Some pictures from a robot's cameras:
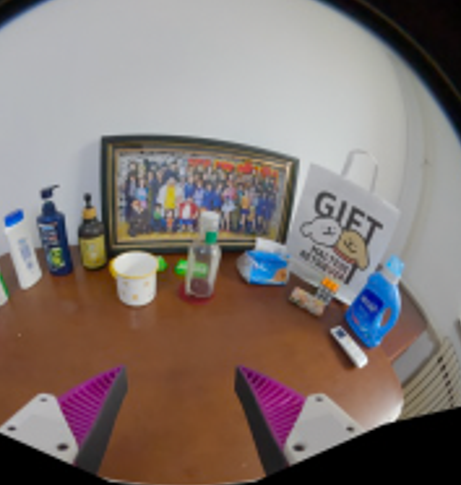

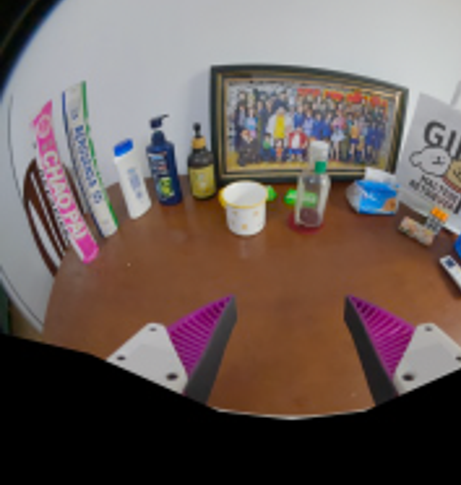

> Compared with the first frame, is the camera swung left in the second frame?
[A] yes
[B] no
[A] yes
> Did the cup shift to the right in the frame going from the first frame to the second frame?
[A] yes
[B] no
[A] yes
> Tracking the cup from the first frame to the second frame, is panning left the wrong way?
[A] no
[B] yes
[B] yes
